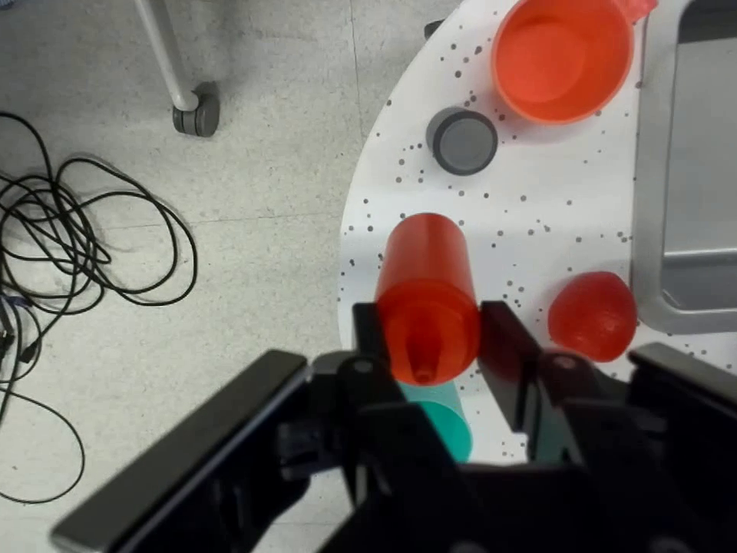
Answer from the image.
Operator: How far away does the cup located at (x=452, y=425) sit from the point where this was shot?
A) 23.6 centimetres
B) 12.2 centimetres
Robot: A) 23.6 centimetres
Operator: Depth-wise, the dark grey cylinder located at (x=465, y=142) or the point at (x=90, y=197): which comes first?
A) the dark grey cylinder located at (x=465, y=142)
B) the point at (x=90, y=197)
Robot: A) the dark grey cylinder located at (x=465, y=142)
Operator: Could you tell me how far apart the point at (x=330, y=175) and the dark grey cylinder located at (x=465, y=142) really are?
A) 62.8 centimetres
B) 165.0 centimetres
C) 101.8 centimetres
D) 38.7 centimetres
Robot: A) 62.8 centimetres
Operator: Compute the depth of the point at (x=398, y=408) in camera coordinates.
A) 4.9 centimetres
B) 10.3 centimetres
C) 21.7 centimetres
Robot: B) 10.3 centimetres
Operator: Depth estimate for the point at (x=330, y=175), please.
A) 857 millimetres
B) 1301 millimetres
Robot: A) 857 millimetres
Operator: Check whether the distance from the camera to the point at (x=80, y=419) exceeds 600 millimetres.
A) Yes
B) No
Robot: A) Yes
